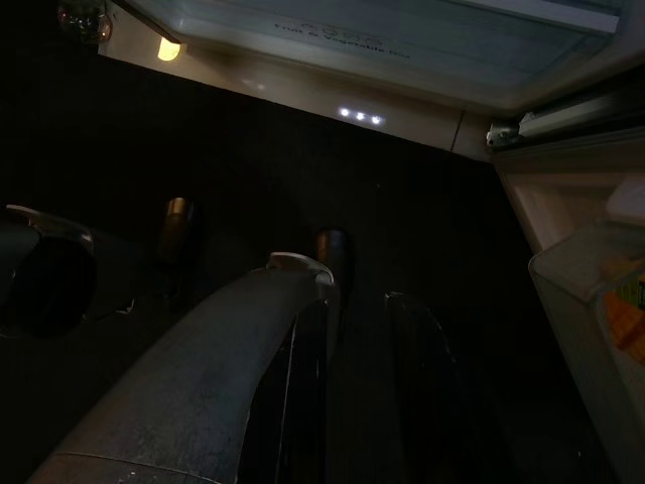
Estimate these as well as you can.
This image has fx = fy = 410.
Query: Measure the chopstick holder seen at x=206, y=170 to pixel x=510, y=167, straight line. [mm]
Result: I don't see any chopstick holder in this image.
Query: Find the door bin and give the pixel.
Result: x=594, y=304
